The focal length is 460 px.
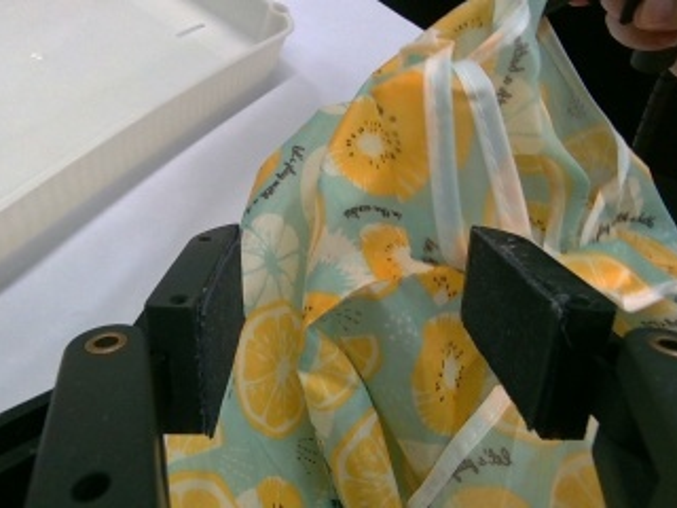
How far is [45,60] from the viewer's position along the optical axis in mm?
274

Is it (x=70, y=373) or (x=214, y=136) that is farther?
(x=214, y=136)

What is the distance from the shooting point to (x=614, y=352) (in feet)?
0.236

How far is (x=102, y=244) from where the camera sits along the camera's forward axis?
22.3 centimetres

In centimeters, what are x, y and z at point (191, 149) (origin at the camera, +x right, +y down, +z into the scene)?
(-9.3, -6.6, 28.5)

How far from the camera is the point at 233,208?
27.1 cm

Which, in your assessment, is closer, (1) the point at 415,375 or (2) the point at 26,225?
(1) the point at 415,375

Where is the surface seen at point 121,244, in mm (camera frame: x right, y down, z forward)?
(-111, -5, 227)

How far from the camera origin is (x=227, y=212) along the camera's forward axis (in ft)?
0.876

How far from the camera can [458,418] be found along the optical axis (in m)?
0.160

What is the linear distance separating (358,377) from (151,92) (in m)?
0.240

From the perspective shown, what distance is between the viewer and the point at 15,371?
175 millimetres

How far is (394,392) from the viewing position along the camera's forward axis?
161 millimetres

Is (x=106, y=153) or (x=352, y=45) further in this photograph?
(x=352, y=45)

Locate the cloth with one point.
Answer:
(369, 276)

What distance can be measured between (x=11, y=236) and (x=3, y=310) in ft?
0.105

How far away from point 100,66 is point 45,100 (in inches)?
1.97

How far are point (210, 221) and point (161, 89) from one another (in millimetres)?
111
